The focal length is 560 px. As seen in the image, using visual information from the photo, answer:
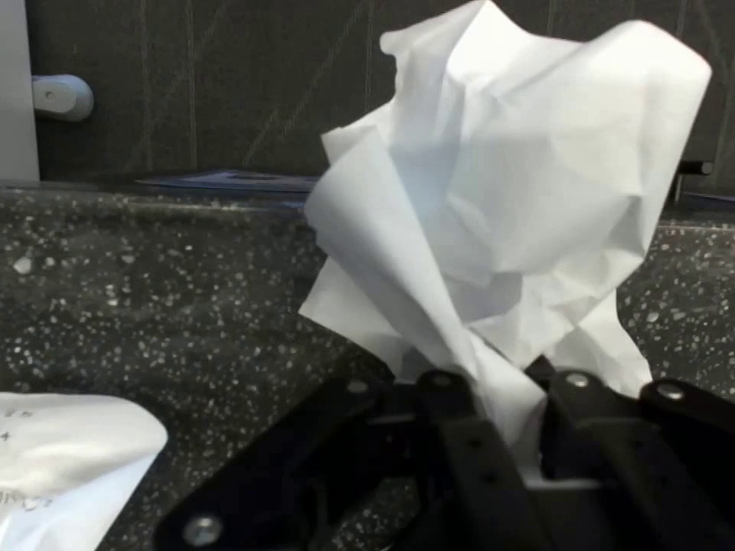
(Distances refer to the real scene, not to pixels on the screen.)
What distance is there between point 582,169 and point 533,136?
13mm

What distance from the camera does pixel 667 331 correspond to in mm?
188

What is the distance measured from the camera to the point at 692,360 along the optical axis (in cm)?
19.1

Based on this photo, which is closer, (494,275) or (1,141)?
(494,275)

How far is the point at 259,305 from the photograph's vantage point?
0.614ft

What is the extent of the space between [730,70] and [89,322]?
1.128 metres

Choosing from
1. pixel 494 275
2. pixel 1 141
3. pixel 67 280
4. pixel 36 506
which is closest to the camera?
pixel 494 275

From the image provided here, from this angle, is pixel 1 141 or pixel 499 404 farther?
pixel 1 141

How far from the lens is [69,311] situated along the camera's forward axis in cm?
18.8

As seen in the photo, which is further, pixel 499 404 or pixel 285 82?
pixel 285 82

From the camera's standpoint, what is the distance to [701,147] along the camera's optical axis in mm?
997

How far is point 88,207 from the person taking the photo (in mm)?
180

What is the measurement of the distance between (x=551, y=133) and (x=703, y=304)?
0.103 m

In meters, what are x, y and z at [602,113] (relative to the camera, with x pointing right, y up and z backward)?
(0.053, 0.036, -0.125)

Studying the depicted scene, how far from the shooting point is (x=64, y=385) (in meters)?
0.194

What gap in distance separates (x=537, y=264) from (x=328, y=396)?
5.8cm

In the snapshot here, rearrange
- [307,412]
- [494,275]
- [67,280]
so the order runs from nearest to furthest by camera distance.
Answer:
[307,412] < [494,275] < [67,280]

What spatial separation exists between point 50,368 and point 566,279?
0.168m

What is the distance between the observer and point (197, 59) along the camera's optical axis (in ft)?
3.221

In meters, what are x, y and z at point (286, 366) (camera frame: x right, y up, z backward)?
(-0.027, -0.031, -0.192)

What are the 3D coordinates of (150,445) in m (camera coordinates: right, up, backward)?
(-0.069, -0.054, -0.179)

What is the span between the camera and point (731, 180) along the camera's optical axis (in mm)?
1009

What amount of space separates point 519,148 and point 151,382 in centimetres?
14.3
